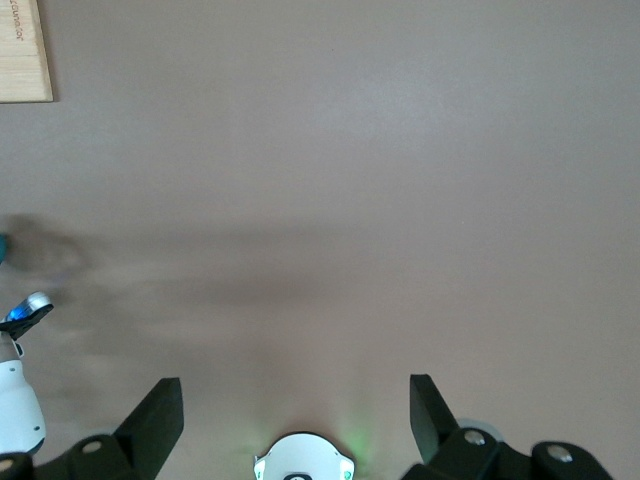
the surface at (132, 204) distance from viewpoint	634 millimeters
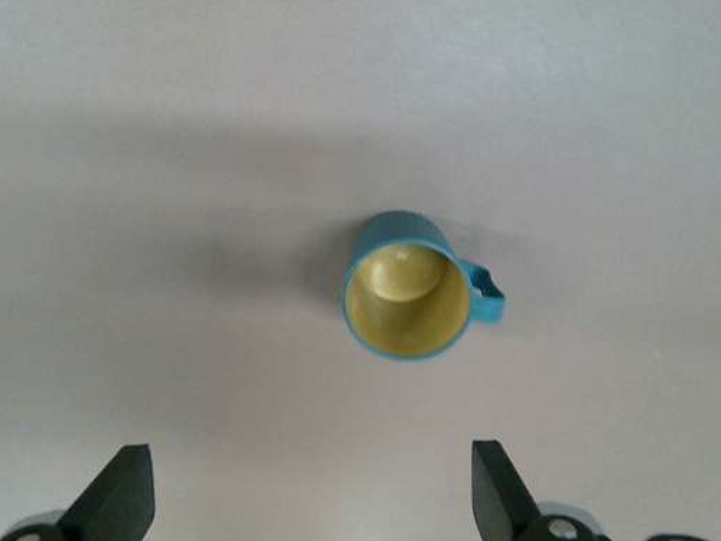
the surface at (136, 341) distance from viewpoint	451 millimeters
